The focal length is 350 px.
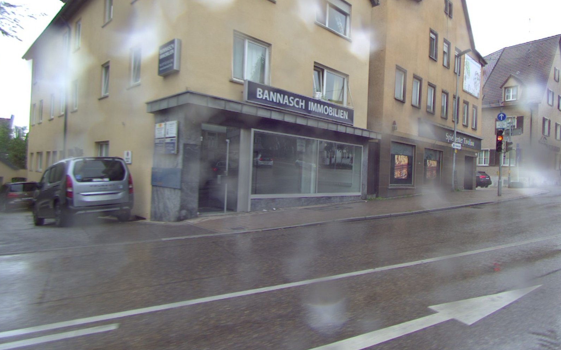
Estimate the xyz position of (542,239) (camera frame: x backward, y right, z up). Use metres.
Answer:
(-6.79, 5.36, -1.27)

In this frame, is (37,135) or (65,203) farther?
(37,135)

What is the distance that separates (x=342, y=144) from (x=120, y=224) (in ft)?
30.5

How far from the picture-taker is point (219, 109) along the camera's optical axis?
384 inches

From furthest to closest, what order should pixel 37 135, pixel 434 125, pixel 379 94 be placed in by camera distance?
1. pixel 37 135
2. pixel 434 125
3. pixel 379 94

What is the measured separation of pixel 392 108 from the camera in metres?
16.2

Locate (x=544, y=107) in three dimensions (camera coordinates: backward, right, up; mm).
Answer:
(-33988, 27287, 6728)

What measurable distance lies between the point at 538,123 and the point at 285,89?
33.8m

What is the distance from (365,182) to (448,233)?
312 inches

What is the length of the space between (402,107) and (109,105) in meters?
12.9

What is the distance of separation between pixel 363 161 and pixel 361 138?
3.16 feet

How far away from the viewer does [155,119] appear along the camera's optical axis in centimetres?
986

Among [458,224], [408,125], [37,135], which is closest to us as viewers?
[458,224]

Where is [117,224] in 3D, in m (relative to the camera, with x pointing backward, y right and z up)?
(-9.85, -4.47, -1.31)

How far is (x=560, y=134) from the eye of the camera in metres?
37.6

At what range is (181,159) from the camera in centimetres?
911

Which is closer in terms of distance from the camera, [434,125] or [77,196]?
[77,196]

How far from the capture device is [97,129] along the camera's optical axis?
14.0m

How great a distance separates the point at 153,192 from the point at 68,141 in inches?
393

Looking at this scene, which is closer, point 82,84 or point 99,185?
point 99,185

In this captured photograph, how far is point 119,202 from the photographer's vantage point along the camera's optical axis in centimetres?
1020

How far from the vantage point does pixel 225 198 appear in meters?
10.7

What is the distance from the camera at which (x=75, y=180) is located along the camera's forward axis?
937 cm
